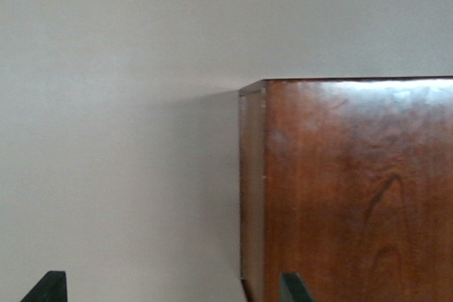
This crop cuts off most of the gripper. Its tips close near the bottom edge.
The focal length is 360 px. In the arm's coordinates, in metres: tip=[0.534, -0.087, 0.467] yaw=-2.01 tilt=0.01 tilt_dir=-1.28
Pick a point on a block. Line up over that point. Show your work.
Block: pixel (359, 166)
Where the gripper would land: (187, 168)
Gap right in the image ≈ 0.206 m
Gap up in the image ≈ 0.024 m
Image right, in the arm's axes = (cos(yaw), sin(yaw)) = (cos(-2.01), sin(-2.01)) = (-0.425, -0.905)
Image up, in the arm's axes = (-sin(yaw), cos(yaw)) = (0.905, -0.425)
Move = gap right * image right + gap up * image up = 0.206 * (-0.425, -0.905) + 0.024 * (0.905, -0.425) = (-0.066, -0.197) m
Goal = tip + move = (0.534, -0.087) + (-0.066, -0.197) = (0.468, -0.284) m
Distance to move = sqrt((-0.066)^2 + (-0.197)^2) = 0.208 m
Lined up before the move (within 0.02 m)? 0.208 >= 0.02, so no
